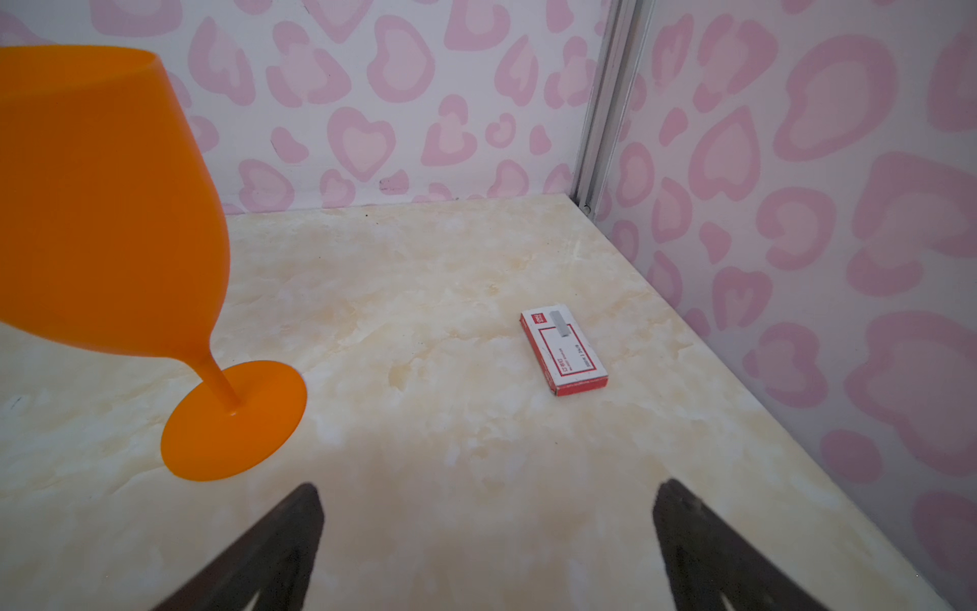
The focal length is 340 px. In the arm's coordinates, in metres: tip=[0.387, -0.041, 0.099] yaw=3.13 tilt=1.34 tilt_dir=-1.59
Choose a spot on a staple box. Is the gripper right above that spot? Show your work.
Staple box: at (563, 352)
Spot straight below the gripper: (478, 596)
Error right in the picture ≈ 0.058 m
Error up in the picture ≈ 0.130 m
Picture right, in the arm's axes = (cos(yaw), sin(yaw)) = (cos(3.13), sin(3.13)) = (-1.000, 0.012)
Picture up, in the arm's axes = (-sin(yaw), cos(yaw)) = (-0.012, -1.000)
Move = error right · picture right + error up · picture up = 0.058 · (-1.000, 0.012) + 0.130 · (-0.012, -1.000) = (-0.060, -0.129) m
Target = tip + move = (0.387, -0.041) + (-0.060, -0.129) = (0.327, -0.170) m
Distance to move = √((-0.060)² + (-0.129)²) = 0.142 m
Lined up (within 0.02 m)? 0.142 ≥ 0.02, so no
